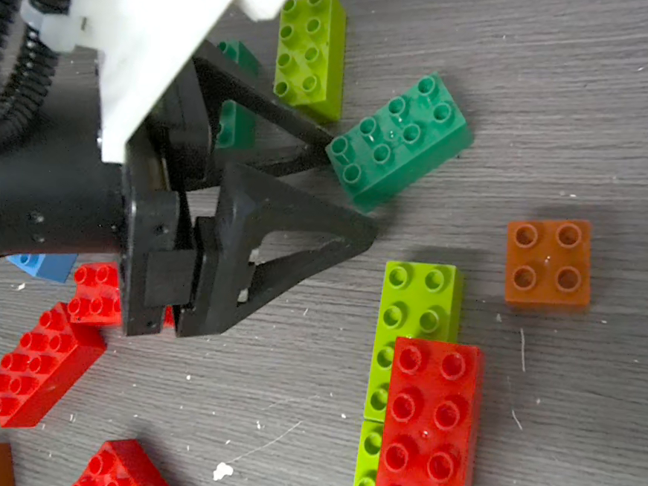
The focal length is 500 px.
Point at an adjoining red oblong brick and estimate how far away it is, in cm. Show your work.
Pixel: (434, 389)
Endpoints: (382, 437), (474, 449)
Apparent size = sqrt((474 - 382)^2 + (449 - 437)^2) = 93 px
True size ≈ 3.3 cm
Distance from the camera = focal length * true size / apparent size = 500 * 3.3 / 93 = 17.7 cm
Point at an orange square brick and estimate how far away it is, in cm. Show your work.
Pixel: (548, 246)
Endpoints: (547, 307), (548, 221)
Apparent size = sqrt((548 - 547)^2 + (307 - 221)^2) = 86 px
True size ≈ 3.2 cm
Distance from the camera = focal length * true size / apparent size = 500 * 3.2 / 86 = 18.6 cm
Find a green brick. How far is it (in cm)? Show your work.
Pixel: (414, 132)
Endpoints: (341, 182), (455, 105)
Apparent size = sqrt((455 - 341)^2 + (182 - 105)^2) = 138 px
True size ≈ 6.2 cm
Distance from the camera = focal length * true size / apparent size = 500 * 6.2 / 138 = 22.5 cm
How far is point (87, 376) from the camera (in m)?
0.292
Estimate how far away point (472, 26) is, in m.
0.258
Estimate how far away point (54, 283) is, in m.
0.321
